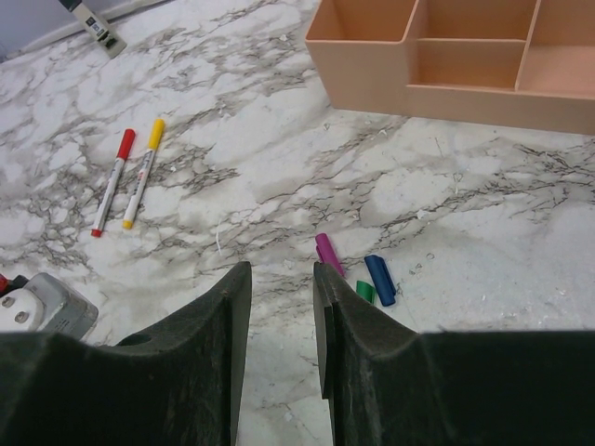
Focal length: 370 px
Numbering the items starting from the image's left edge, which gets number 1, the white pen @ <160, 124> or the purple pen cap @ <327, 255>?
the white pen

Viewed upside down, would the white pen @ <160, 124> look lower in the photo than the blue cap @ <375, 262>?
yes

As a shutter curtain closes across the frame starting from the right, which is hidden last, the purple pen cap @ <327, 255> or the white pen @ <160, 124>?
the white pen

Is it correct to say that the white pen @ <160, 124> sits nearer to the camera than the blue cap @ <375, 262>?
no

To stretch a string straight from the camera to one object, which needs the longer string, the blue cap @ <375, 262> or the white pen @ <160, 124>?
the white pen

